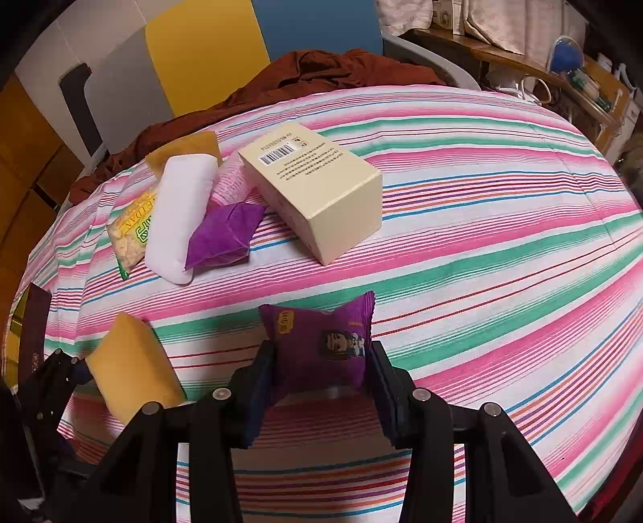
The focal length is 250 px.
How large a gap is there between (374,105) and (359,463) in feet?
1.106

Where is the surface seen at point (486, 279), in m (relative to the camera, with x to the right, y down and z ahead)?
(0.108, -0.002, 0.135)

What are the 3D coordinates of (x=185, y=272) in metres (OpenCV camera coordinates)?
(-0.097, -0.006, 0.159)

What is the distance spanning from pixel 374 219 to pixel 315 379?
10.0cm

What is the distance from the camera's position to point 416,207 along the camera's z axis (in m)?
0.166

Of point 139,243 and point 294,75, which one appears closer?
point 139,243

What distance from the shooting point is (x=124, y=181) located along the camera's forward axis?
0.293 m

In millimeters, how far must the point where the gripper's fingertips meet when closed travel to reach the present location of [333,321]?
24

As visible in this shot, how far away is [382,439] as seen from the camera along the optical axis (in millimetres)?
107

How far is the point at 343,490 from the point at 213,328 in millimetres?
128

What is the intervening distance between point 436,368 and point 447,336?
0.019 meters

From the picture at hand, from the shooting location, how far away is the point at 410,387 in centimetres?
8.1

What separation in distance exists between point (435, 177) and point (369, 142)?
0.073m

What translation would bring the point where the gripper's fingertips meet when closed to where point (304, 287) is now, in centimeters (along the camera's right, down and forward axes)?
(-1.1, -3.3, 2.6)

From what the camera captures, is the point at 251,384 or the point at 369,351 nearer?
the point at 251,384

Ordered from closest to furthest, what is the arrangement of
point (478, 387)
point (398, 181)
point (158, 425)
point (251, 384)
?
point (158, 425), point (251, 384), point (478, 387), point (398, 181)

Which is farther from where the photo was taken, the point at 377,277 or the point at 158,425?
the point at 377,277

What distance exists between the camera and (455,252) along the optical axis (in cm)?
14.6

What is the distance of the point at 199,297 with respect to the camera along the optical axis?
6.48 inches

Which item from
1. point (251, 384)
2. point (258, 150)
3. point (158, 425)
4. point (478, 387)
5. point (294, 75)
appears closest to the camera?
point (158, 425)

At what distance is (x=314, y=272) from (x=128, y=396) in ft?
0.482

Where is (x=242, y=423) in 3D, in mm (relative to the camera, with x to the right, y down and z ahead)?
(-24, 45, 66)

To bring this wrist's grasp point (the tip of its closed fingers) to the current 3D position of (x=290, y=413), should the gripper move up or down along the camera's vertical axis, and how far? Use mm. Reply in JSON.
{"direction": "down", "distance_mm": 36}

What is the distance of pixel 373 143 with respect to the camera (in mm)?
204

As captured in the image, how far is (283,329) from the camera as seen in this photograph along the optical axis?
115 mm

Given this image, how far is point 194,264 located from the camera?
0.153 metres

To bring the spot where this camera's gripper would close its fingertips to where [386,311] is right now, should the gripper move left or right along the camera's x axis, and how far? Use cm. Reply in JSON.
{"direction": "right", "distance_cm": 3.7}
